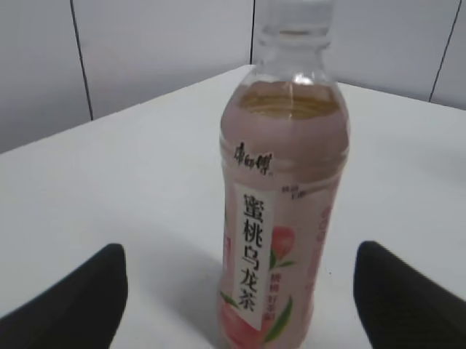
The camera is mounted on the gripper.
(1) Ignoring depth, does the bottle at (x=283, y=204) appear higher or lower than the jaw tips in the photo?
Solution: higher
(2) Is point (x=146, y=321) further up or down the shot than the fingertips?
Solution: down
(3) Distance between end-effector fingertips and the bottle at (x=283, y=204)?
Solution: 5.5 centimeters
